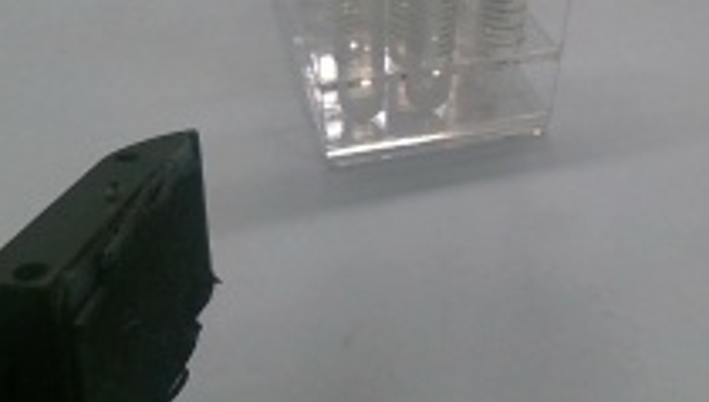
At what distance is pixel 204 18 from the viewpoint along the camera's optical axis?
1.032 feet

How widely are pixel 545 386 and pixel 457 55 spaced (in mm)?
103

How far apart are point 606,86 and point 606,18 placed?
51 mm

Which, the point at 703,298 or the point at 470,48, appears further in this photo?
the point at 470,48

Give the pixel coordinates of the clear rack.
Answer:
[423,45]

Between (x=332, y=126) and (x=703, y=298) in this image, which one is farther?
(x=332, y=126)

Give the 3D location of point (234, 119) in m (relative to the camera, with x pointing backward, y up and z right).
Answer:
(-0.264, 0.029, -0.042)

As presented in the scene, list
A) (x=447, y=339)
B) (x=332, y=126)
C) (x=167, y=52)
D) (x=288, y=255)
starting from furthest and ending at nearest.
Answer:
1. (x=167, y=52)
2. (x=332, y=126)
3. (x=288, y=255)
4. (x=447, y=339)

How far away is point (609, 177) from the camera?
0.236m

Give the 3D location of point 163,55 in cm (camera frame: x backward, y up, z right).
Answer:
(-29.5, 5.8, -7.5)

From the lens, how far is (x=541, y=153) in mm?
245

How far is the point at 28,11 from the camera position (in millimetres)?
323

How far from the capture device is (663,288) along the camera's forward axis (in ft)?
0.663

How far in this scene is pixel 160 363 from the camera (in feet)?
0.278

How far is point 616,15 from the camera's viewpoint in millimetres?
308

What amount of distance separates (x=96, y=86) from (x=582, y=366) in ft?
0.660

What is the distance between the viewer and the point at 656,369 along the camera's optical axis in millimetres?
184
